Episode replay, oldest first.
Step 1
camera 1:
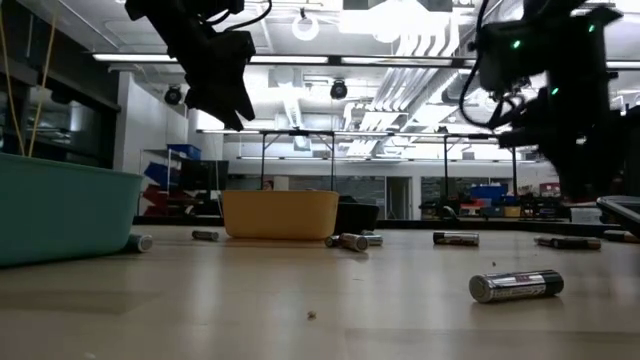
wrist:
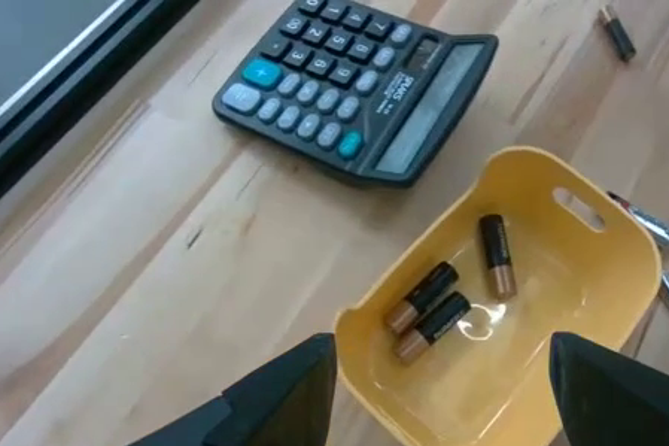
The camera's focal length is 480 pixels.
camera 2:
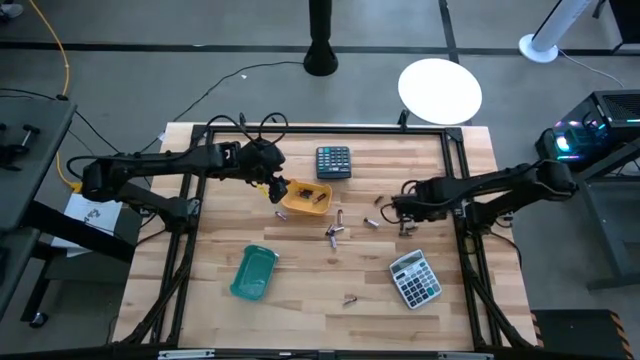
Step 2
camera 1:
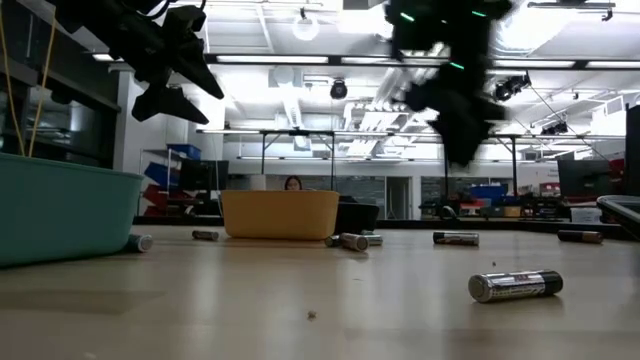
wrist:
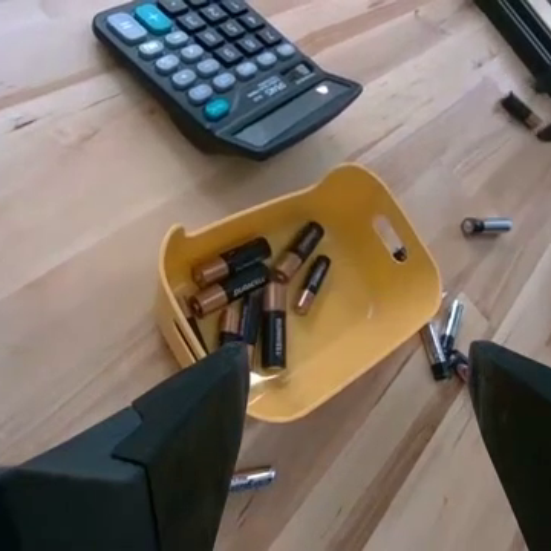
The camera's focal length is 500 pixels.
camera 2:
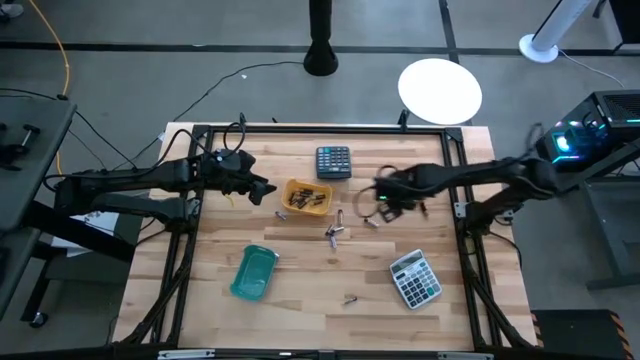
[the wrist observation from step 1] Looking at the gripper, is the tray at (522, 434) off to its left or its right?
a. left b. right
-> b
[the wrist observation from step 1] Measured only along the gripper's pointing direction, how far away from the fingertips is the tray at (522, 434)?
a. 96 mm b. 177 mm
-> a
